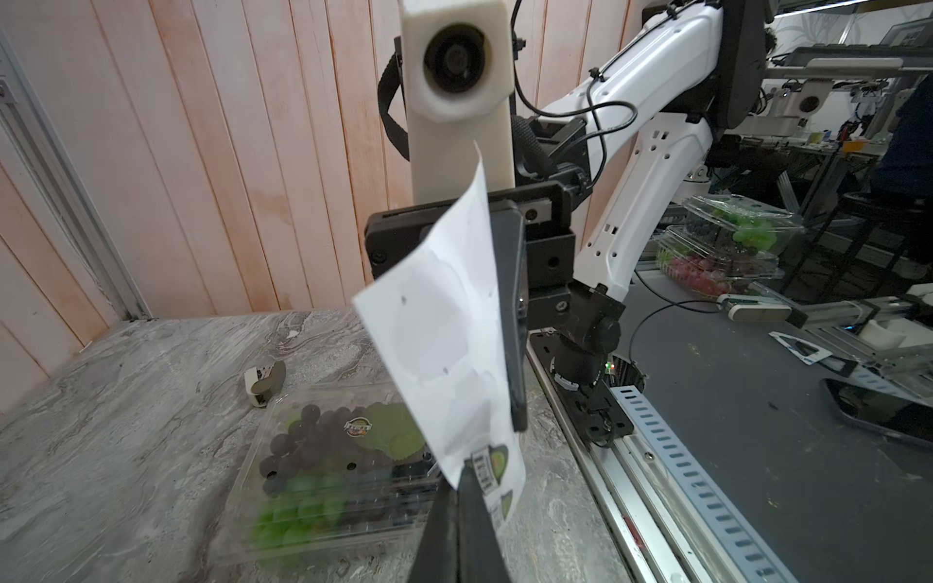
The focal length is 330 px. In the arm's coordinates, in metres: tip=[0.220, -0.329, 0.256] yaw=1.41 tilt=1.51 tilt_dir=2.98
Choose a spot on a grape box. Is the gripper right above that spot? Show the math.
Grape box: pixel (324, 465)
Spot straight below the gripper: (458, 483)
Error right in the picture ~ -0.126 m
Error up in the picture ~ 0.125 m
Picture right, in the arm's axes = (cos(yaw), sin(yaw)) = (cos(1.41), sin(1.41)) = (0.160, 0.987)
Picture up, in the arm's axes = (-sin(yaw), cos(yaw)) = (-0.987, 0.160)
Move = error right * picture right + error up * picture up = -0.126 * (0.160, 0.987) + 0.125 * (-0.987, 0.160) = (-0.144, -0.104) m
Target = tip + move = (0.220, -0.329) + (-0.144, -0.104) = (0.076, -0.433) m
Length of the move = sqrt((-0.144)**2 + (-0.104)**2) = 0.178 m
Lined up (within 0.02 m)? 0.178 >= 0.02, so no
